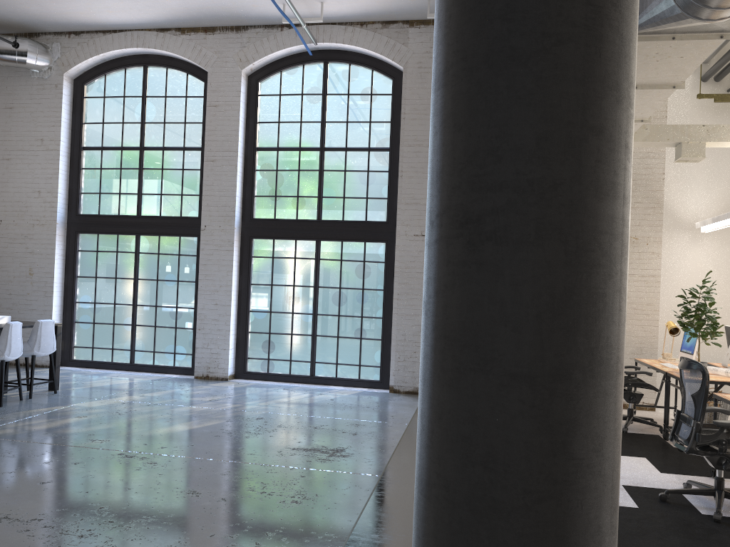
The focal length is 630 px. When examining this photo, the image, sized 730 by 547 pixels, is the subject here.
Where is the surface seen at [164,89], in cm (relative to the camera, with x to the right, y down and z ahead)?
(-324, -313, 1021)

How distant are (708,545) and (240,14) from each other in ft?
28.4

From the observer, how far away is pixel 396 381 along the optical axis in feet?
30.0

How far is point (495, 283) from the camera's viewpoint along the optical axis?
147 cm

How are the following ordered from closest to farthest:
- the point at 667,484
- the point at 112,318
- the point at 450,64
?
the point at 450,64, the point at 667,484, the point at 112,318

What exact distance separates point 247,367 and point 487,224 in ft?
28.8

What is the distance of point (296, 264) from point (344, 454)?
4563mm

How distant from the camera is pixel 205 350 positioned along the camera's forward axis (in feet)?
31.7

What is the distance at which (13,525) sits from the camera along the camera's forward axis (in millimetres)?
3746

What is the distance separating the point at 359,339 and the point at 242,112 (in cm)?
392

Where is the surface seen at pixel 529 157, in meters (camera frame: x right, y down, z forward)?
(0.38, -0.29, 1.45)

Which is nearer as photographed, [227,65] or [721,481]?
[721,481]

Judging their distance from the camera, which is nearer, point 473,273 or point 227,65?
point 473,273

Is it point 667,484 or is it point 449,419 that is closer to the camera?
point 449,419

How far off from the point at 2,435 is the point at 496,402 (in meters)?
5.78

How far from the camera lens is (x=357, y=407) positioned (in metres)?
7.94

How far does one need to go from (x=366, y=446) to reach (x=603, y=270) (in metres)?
4.78

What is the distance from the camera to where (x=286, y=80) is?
984 cm

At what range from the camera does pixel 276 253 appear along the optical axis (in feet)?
32.2

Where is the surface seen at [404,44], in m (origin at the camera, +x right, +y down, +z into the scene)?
(0.58, -3.47, 9.19)

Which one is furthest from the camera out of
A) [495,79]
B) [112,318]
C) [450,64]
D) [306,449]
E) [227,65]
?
[112,318]

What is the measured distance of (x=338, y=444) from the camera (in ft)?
19.8

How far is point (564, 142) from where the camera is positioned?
4.74 ft
